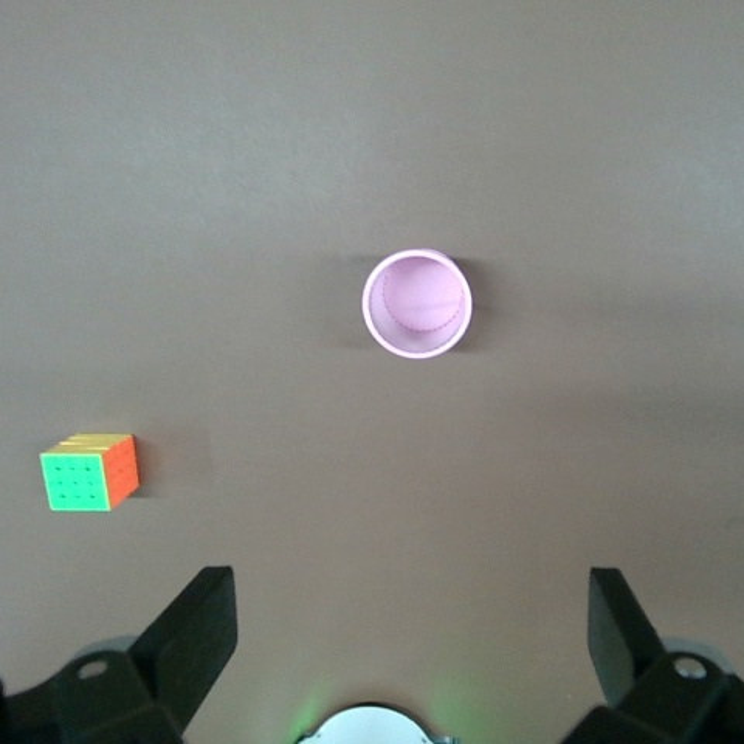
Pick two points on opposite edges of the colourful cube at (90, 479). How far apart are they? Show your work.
True size ≈ 7.8 cm
Opposite edges: (90, 434), (90, 510)
Apparent size = 510 − 434 = 76 px
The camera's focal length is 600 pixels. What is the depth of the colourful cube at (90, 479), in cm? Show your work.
Distance = focal length × true size / apparent size = 600 × 7.8 / 76 = 61.6 cm
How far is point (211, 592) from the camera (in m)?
0.14
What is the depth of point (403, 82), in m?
0.54
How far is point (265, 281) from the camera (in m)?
0.59
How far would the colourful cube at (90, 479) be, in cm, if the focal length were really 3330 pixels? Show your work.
Distance = focal length × true size / apparent size = 3330 × 7.8 / 76 = 341.8 cm
